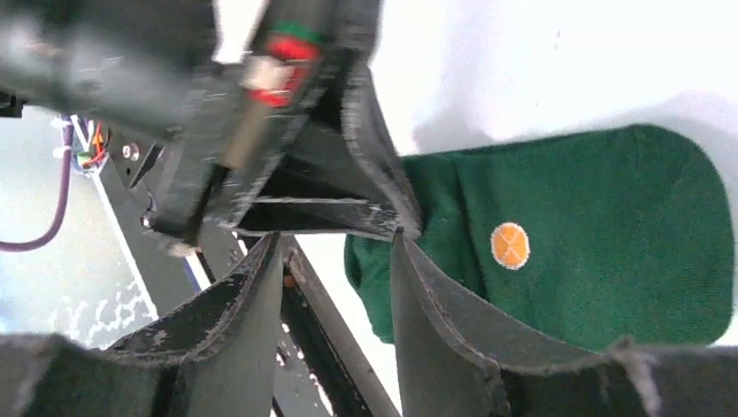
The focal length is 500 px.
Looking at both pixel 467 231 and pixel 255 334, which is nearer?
pixel 255 334

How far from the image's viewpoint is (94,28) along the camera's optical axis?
0.367 feet

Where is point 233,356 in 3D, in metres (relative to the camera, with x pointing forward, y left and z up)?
(0.074, 0.020, -0.022)

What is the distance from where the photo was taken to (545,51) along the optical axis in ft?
0.646

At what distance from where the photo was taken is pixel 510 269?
202 mm

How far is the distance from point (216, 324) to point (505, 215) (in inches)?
5.73

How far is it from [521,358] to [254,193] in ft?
0.351

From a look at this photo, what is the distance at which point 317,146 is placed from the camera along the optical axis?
0.161m

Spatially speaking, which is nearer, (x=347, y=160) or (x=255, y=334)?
(x=255, y=334)

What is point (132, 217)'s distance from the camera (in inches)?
15.21

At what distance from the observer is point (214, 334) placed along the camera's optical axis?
7.7 centimetres

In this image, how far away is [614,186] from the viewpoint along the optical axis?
0.576 feet

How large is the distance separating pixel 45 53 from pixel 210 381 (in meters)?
0.098

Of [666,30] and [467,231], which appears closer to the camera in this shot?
[666,30]

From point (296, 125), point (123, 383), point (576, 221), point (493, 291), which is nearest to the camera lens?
point (123, 383)

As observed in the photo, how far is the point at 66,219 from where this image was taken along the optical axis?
46.7 centimetres

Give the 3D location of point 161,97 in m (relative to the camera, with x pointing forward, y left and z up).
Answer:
(0.123, 0.053, 0.029)

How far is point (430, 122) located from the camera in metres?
0.230

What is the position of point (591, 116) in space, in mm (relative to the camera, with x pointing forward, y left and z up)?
(190, -84, 35)

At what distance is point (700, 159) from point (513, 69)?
0.250 ft

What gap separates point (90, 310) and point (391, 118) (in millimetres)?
367

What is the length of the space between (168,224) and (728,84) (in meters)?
0.185

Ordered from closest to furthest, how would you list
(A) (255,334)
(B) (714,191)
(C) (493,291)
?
(A) (255,334)
(B) (714,191)
(C) (493,291)
